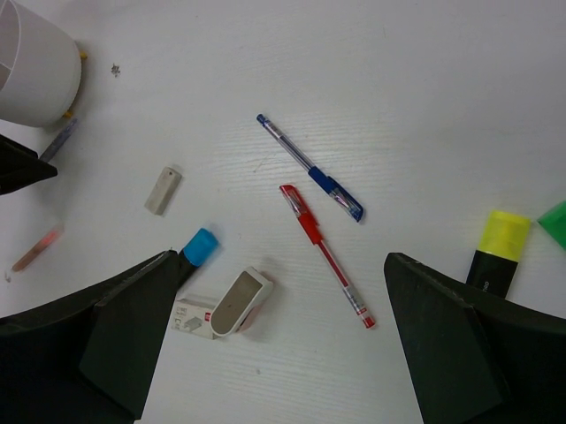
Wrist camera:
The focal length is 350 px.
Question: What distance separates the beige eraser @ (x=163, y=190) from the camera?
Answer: Roughly 39.2 cm.

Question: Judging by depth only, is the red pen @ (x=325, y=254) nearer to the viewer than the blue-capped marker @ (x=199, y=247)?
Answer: yes

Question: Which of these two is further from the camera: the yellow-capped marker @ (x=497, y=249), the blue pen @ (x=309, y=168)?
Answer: The blue pen, it's more distant.

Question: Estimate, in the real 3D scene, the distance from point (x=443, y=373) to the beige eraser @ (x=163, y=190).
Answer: Around 35.2 cm.

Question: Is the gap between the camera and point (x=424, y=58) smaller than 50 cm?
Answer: yes

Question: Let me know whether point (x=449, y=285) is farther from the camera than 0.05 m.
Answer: yes

